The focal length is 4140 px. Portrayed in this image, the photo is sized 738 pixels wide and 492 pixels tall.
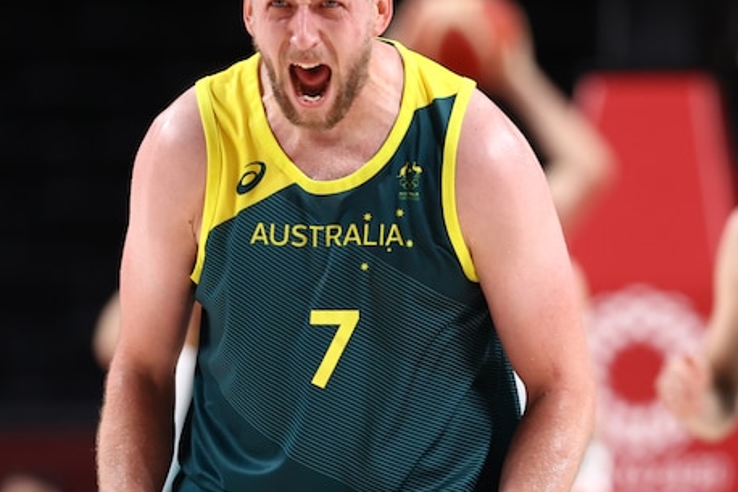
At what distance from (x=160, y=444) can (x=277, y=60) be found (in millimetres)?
1024

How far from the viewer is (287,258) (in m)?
7.22

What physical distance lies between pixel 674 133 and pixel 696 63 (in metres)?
0.80

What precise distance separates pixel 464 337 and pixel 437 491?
27cm

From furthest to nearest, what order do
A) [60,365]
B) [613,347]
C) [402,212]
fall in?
[60,365], [613,347], [402,212]

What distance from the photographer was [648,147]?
66.7 ft

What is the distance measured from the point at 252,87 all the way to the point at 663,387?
13.9ft

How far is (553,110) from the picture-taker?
14771 millimetres

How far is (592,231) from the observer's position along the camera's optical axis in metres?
19.7

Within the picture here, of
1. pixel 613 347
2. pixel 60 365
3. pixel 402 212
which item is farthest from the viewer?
pixel 60 365

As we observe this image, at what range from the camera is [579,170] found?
14.8 meters

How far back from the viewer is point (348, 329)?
23.7 ft

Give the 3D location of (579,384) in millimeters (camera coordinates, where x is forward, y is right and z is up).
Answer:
(7280, 370, -244)

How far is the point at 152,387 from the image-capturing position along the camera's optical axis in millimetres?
7631

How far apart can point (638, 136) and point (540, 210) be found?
13.3 meters

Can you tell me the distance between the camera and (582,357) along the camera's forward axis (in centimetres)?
733

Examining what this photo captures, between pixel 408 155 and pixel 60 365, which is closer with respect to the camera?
pixel 408 155

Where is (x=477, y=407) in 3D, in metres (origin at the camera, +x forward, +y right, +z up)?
(7.39, 0.19, -0.29)

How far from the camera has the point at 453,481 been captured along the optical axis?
7.34 metres

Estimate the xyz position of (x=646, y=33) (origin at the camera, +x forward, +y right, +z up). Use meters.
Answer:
(21.28, 1.43, 1.09)

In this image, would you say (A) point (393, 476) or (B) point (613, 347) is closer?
(A) point (393, 476)

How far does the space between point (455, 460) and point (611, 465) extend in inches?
467

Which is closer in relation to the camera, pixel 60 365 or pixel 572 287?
pixel 572 287
